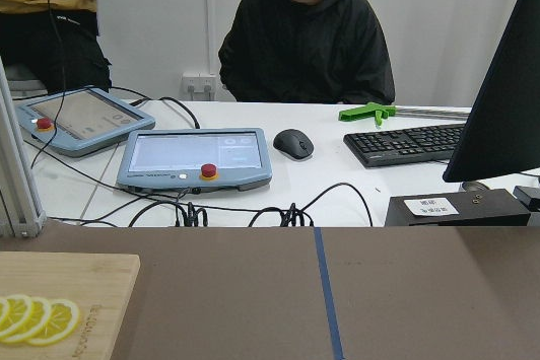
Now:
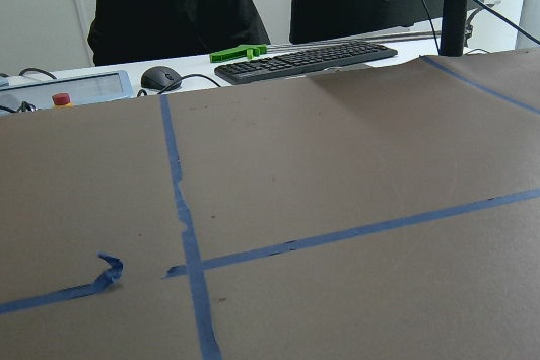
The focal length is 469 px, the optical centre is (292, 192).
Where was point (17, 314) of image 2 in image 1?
out of view
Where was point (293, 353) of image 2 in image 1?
out of view
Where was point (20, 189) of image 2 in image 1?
out of view
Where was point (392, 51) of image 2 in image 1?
hidden
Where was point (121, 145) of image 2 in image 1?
[287, 314]
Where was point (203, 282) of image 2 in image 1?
out of view
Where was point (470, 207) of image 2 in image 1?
out of view
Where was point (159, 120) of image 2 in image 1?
[317, 275]
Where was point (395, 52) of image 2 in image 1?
hidden
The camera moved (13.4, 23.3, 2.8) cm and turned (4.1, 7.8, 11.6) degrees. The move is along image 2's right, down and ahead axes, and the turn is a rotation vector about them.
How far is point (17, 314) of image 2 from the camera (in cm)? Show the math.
Match in image 1: out of view, so can't triangulate
Depth by eye ≈ 27.6 cm
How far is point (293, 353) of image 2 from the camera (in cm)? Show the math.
Match in image 1: out of view, so can't triangulate
Depth by eye ≈ 24.2 cm
